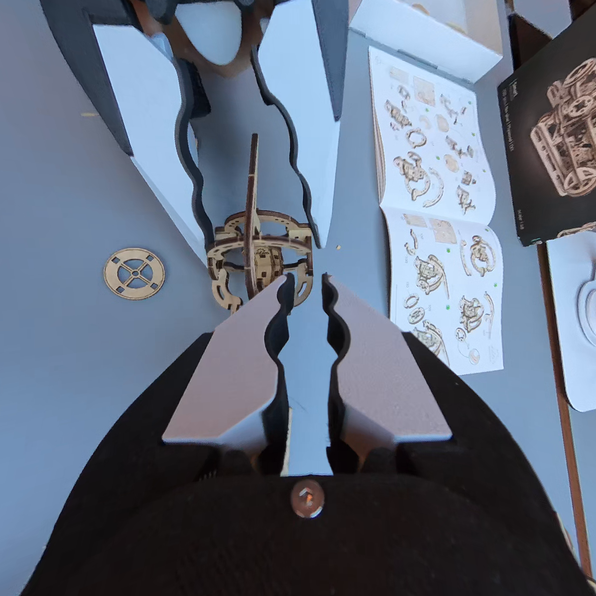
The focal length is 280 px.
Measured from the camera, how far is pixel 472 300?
26.0 centimetres

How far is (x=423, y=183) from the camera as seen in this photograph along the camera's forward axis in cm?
25.0

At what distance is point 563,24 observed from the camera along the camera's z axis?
1.383ft

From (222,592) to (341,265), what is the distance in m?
0.198

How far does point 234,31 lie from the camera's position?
12.3cm

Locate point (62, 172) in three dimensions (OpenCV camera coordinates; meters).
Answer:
(-0.128, -0.069, 0.163)

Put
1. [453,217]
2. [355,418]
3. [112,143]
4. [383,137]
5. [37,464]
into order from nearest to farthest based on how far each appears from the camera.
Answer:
[355,418] → [37,464] → [112,143] → [383,137] → [453,217]

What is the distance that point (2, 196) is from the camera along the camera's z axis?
0.500ft

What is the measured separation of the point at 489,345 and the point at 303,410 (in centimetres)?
20.3

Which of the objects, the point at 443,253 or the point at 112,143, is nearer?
the point at 112,143

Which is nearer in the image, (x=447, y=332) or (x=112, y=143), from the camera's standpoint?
(x=112, y=143)

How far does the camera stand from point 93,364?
15.6cm

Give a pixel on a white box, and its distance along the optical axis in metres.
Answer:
(423, 29), 0.255 metres

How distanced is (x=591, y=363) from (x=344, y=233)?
36.3cm

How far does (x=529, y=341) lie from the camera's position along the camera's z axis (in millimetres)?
292

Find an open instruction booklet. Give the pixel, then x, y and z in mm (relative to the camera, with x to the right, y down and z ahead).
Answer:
(438, 203), at (133, -88, 259)

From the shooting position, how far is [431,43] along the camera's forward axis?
26.7cm

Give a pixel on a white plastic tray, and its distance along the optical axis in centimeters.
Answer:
(590,315), 32.4 centimeters

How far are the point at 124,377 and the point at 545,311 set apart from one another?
41.1 centimetres

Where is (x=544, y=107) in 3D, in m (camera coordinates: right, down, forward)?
(0.258, -0.197, 0.281)

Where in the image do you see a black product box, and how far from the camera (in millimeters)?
(575, 149), 257 millimeters
